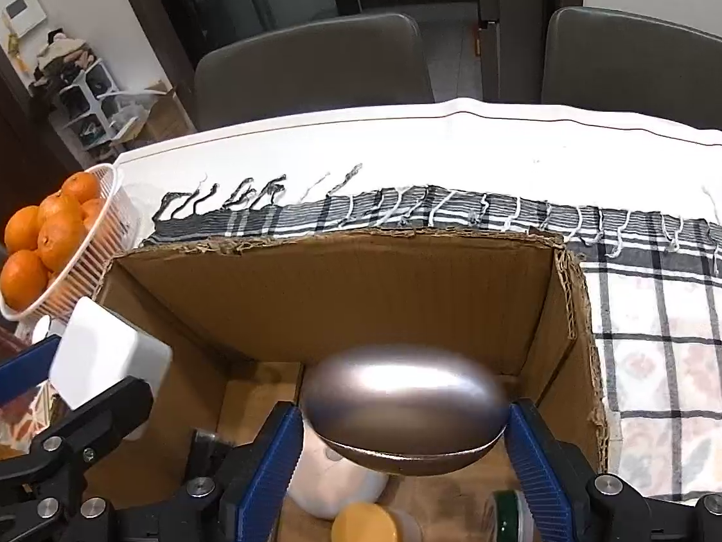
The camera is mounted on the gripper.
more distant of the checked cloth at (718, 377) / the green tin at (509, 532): checked cloth
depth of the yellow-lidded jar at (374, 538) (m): 0.182
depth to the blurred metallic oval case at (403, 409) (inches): 4.1
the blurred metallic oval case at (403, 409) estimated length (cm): 6.2
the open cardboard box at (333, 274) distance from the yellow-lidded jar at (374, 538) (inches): 5.4
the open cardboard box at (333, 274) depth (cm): 17.4
